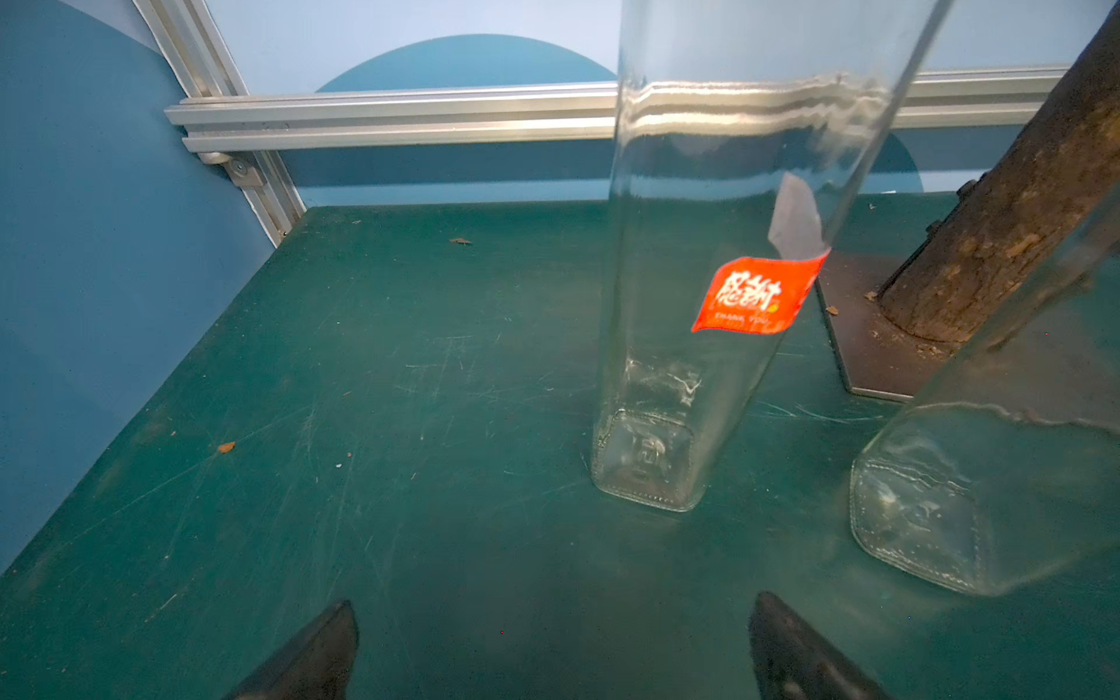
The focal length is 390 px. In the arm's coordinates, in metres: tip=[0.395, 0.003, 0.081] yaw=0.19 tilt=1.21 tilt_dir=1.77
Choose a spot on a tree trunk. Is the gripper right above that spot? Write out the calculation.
Tree trunk: pixel (1012, 222)
Going straight down, the gripper lands at: (558, 661)
Offset right in the image: about 0.220 m
Offset up in the image: about 0.152 m
Image right, in the arm's axes = (cos(yaw), sin(yaw)) = (cos(0.19), sin(0.19)) = (0.982, 0.189)
Image up, in the arm's axes = (-sin(yaw), cos(yaw)) = (-0.189, 0.982)
Move = offset right * image right + offset up * image up = 0.220 * (0.982, 0.189) + 0.152 * (-0.189, 0.982) = (0.187, 0.191) m
Target = tip + move = (0.395, 0.003) + (0.187, 0.191) = (0.582, 0.194) m
Length of the move = sqrt(0.187^2 + 0.191^2) = 0.267 m
Lined up (within 0.02 m)? 0.267 >= 0.02, so no
